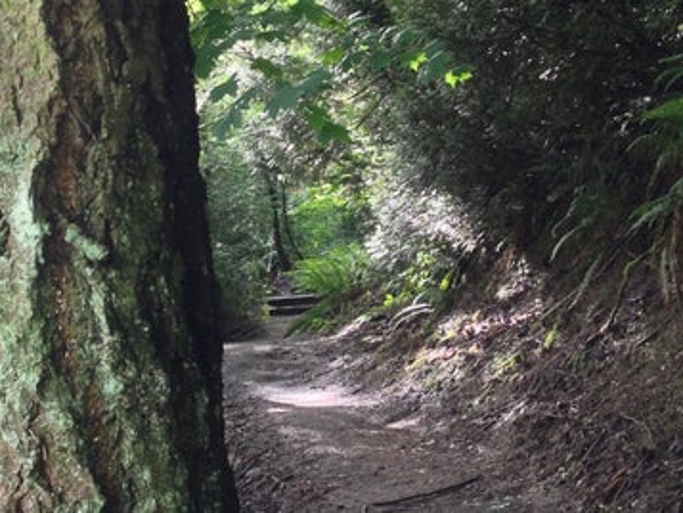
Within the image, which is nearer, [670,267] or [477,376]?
[670,267]

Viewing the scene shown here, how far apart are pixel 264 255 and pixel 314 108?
59.5 ft

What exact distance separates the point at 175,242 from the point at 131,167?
0.15 meters

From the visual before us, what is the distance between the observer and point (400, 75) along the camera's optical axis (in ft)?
35.3

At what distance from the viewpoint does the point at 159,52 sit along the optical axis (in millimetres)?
1950

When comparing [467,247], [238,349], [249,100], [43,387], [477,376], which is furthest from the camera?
[238,349]

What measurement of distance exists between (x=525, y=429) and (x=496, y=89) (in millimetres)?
3175

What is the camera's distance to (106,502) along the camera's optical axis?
5.81 ft

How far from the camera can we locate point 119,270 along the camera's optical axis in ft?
6.01

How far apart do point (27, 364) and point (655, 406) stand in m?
5.06

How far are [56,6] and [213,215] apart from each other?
19217 mm

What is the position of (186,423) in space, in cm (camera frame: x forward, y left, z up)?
(185, 26, -28)

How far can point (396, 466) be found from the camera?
7.54 metres

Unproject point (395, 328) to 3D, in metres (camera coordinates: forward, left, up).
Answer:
(12.51, -0.59, -0.80)

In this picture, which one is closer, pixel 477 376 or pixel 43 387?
pixel 43 387

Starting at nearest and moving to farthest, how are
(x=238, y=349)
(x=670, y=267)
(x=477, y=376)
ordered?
(x=670, y=267) < (x=477, y=376) < (x=238, y=349)

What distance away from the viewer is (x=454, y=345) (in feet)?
33.5

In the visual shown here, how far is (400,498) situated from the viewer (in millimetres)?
6702

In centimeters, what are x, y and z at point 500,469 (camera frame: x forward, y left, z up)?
(692, -97, -131)

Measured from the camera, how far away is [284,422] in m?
9.56

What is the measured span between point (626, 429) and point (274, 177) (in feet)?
50.5

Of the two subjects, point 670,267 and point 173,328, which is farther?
point 670,267

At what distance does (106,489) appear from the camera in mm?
1776
